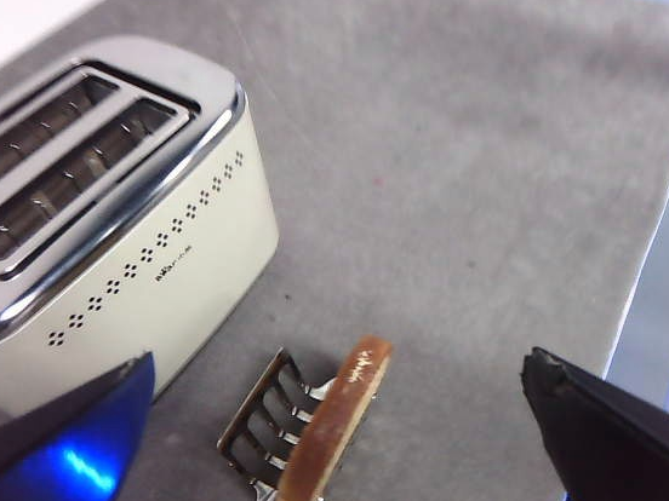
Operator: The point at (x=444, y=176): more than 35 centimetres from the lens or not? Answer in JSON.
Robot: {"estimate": true}
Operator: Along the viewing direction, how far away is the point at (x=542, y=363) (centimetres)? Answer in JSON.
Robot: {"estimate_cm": 10.6}
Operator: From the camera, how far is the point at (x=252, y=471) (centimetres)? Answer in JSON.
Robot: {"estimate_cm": 7.9}
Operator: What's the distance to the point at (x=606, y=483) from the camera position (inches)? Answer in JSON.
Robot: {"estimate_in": 2.2}
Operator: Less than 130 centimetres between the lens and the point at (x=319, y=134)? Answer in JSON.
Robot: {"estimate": true}
